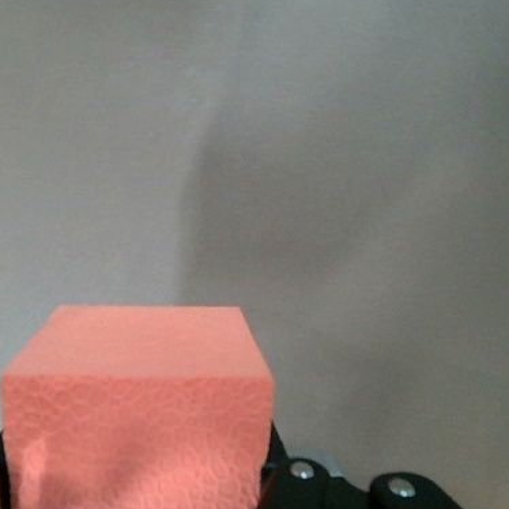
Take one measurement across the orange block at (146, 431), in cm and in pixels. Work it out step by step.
Real size ≈ 5.8 cm
Endpoints: (3, 431), (268, 431)
Apparent size = 268 - 3 = 265 px
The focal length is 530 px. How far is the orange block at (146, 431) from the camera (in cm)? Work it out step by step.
Depth = focal length × real size / apparent size = 530 × 5.8 / 265 = 11.6 cm
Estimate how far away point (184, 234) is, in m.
0.250
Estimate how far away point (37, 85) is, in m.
0.250
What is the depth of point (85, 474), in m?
0.115
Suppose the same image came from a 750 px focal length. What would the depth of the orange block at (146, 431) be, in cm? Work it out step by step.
Depth = focal length × real size / apparent size = 750 × 5.8 / 265 = 16.4 cm
